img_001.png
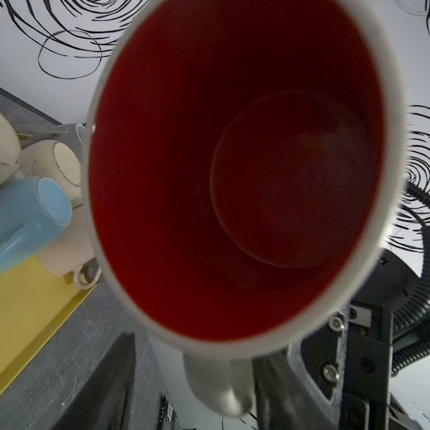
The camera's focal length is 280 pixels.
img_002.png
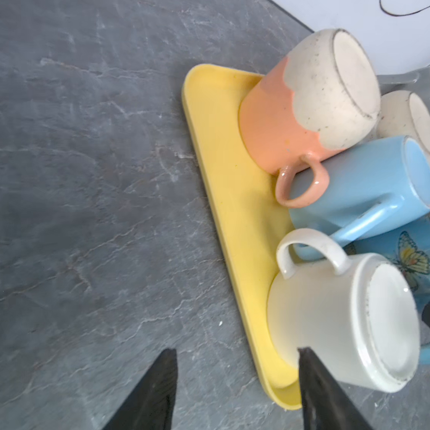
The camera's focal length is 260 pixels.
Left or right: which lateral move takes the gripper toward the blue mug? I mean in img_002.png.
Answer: right
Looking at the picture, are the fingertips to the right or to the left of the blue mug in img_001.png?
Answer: right
